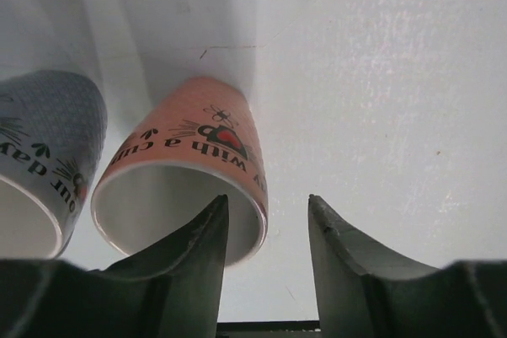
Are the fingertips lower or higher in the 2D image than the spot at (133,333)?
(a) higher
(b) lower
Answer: a
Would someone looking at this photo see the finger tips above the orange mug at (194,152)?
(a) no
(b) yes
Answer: a
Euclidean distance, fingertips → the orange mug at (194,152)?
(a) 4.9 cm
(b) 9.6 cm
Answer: a
